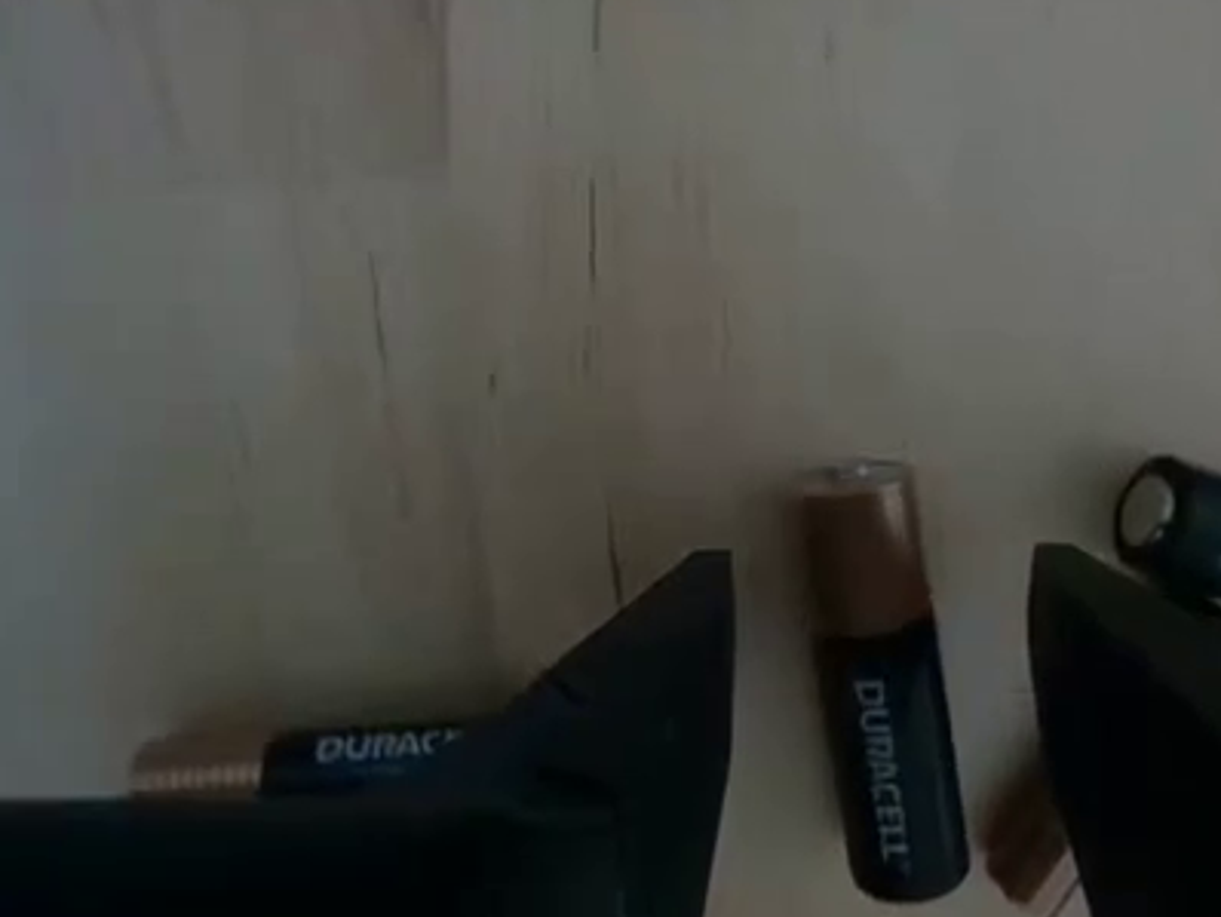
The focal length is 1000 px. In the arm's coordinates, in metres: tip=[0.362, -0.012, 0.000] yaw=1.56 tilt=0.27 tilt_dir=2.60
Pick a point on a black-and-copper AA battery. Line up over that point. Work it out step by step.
Black-and-copper AA battery: at (888, 719)
Going straight down, the gripper lands at: (857, 586)
Error right in the image ≈ 0.002 m
Error up in the image ≈ -0.014 m
Image right, in the arm's axes = (cos(yaw), sin(yaw)) = (cos(1.56), sin(1.56)) = (0.011, 1.000)
Image up, in the arm's axes = (-sin(yaw), cos(yaw)) = (-1.000, 0.011)
Move = error right × image right + error up × image up = 0.002 × (0.011, 1.000) + (-0.014) × (-1.000, 0.011) = (0.014, 0.002) m
Goal = tip + move = (0.362, -0.012) + (0.014, 0.002) = (0.376, -0.010) m
Length of the move = √(0.014² + 0.002²) = 0.014 m
Already lined up (within 0.02 m)? 0.014 < 0.02, so yes
